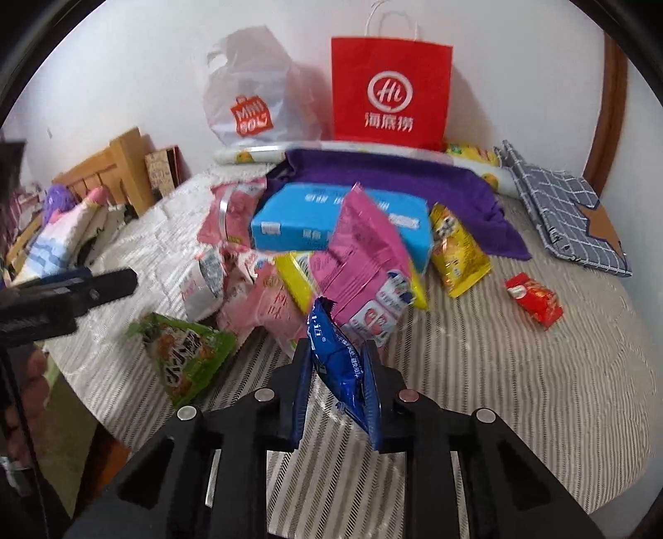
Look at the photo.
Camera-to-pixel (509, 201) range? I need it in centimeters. Around 39 cm
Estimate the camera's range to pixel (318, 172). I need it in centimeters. Around 41 cm
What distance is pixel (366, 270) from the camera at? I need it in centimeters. Around 14 cm
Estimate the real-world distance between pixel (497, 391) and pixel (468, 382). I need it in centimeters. Around 3 cm
